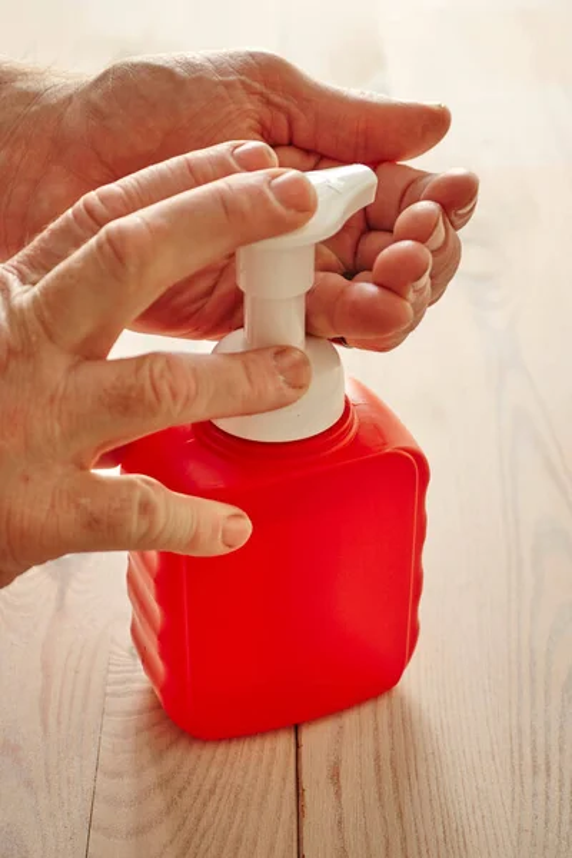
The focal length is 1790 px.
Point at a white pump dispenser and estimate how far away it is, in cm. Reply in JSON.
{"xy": [286, 308], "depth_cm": 49.7}
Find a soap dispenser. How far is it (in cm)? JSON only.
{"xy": [303, 525], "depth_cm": 52.2}
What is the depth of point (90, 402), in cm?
45.9
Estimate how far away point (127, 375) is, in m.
0.459
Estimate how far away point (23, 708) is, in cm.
56.5
